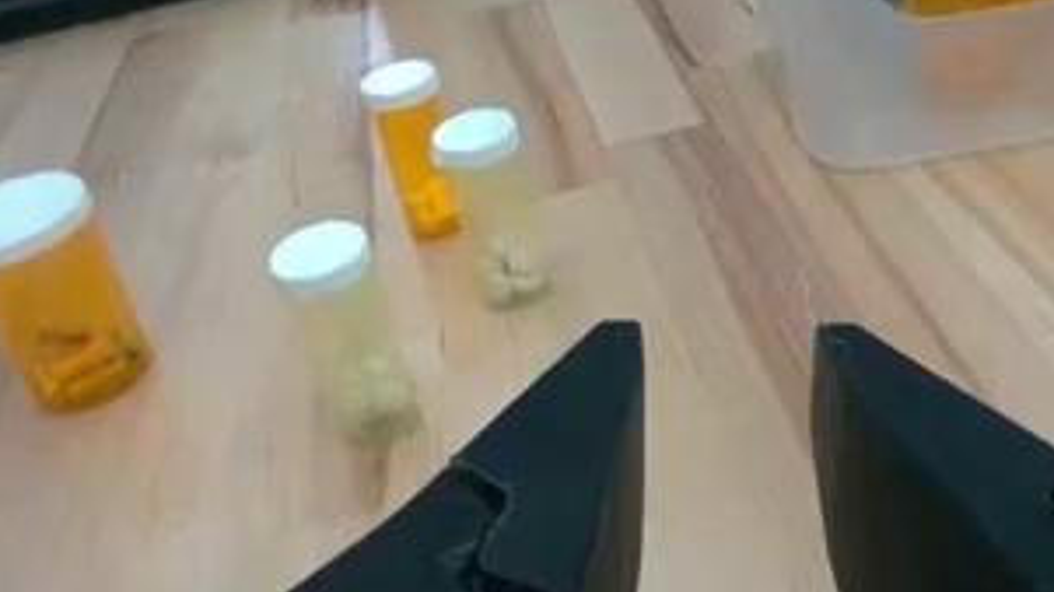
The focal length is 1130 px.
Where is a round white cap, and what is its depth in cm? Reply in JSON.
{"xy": [316, 264], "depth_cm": 29.0}
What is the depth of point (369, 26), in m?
0.600
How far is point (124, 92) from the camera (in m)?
0.579
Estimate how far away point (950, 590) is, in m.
0.072
